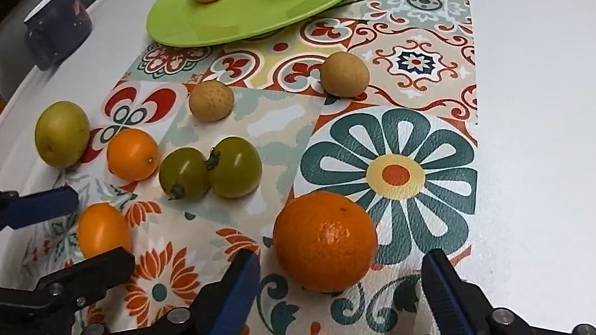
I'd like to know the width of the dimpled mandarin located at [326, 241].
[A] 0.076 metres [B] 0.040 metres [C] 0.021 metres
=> [B] 0.040 metres
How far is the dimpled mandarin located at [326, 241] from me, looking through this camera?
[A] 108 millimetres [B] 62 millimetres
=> [A] 108 millimetres
